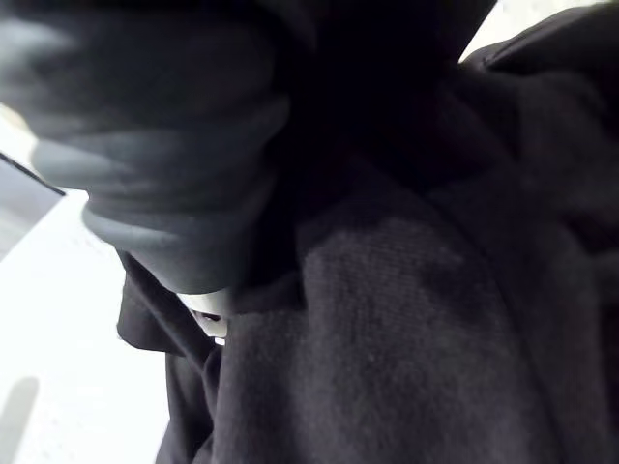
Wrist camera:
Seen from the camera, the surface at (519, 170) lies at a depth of 8.6 cm.
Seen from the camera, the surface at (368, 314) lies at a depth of 6.6 cm.
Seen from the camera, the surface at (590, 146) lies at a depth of 9.2 cm.
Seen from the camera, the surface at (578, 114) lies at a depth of 9.8 cm.
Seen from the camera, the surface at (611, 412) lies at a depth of 6.2 cm.
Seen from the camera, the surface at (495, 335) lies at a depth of 6.5 cm.
